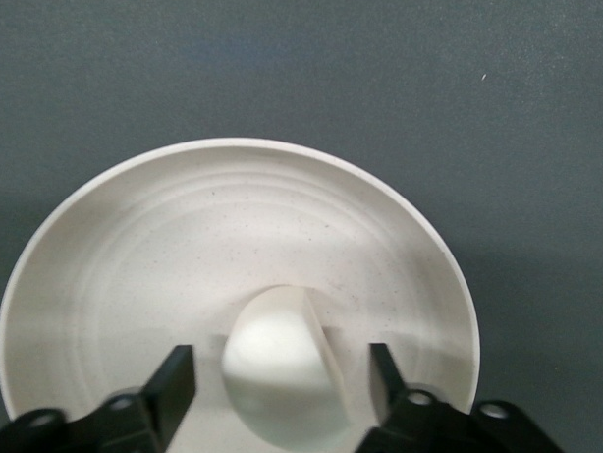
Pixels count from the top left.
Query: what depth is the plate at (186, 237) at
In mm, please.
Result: 165 mm
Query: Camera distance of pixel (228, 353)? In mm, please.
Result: 153 mm
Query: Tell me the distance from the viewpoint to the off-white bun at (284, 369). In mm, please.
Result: 145 mm
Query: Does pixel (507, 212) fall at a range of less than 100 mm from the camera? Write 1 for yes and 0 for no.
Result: 0
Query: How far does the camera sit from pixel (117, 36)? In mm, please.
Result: 154 mm
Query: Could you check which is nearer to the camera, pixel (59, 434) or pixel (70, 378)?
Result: pixel (59, 434)
